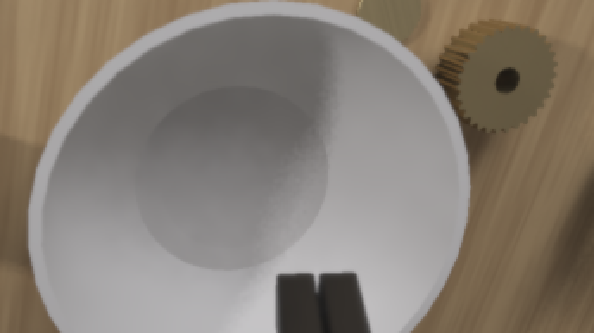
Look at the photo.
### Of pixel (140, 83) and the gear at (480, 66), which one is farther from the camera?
the gear at (480, 66)

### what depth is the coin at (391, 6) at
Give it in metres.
~0.190 metres

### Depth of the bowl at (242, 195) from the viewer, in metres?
~0.195 metres

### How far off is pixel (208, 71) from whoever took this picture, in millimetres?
~173 millimetres

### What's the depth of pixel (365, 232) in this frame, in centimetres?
~19.8 centimetres

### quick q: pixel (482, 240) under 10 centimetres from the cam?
no

